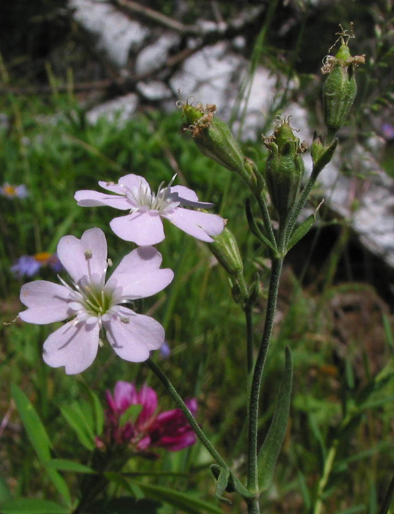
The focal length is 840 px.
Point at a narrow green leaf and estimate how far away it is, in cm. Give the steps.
Location: (276, 428)
Opposite edges: (262, 489), (288, 348)
Apparent size = √((288 - 262)² + (489 - 348)²) = 143 px
True size ≈ 2.3 cm
Distance from the camera = focal length × true size / apparent size = 840 × 2.3 / 143 = 13.5 cm
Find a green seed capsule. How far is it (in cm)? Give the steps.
Location: (284, 168)
Opposite edges: (284, 119), (284, 219)
Apparent size = 219 - 119 = 100 px
True size ≈ 1.5 cm
Distance from the camera = focal length × true size / apparent size = 840 × 1.5 / 100 = 12.6 cm
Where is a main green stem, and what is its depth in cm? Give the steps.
Location: (258, 376)
Opposite edges: (251, 510), (276, 257)
Apparent size = √((276 - 251)² + (510 - 257)²) = 254 px
True size ≈ 3.9 cm
Distance from the camera = focal length × true size / apparent size = 840 × 3.9 / 254 = 12.9 cm
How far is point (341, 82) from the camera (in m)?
0.130
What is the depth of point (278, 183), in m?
0.126
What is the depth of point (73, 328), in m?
0.123
